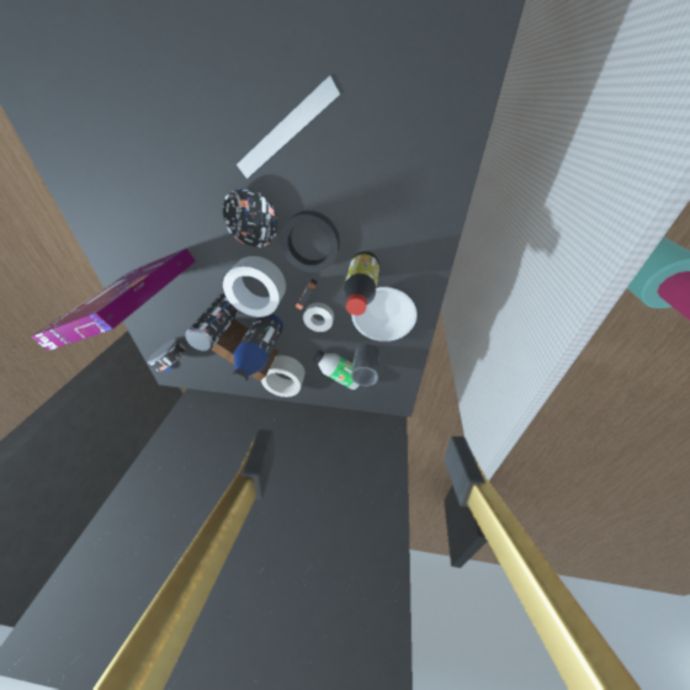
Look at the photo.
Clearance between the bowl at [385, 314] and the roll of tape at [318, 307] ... 0.054m
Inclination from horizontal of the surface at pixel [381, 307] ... 0 degrees
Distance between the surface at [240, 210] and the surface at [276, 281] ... 0.134m
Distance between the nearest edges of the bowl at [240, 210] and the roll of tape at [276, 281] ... 0.031m
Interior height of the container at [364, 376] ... 0.072m
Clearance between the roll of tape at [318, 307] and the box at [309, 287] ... 0.014m
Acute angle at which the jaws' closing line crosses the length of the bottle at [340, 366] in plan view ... 32 degrees
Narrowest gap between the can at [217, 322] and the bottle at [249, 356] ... 0.038m
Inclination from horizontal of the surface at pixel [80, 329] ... 0 degrees
